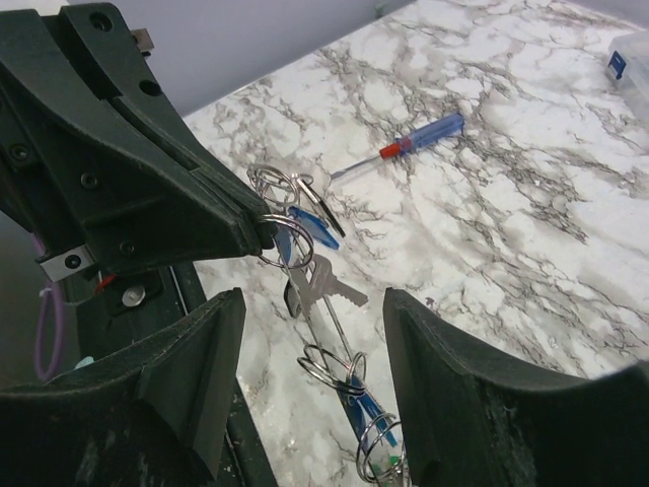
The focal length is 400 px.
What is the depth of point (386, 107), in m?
0.588
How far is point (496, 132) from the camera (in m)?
0.514
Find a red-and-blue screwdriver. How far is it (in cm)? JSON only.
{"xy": [451, 124], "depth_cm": 51.9}
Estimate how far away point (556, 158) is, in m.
0.471
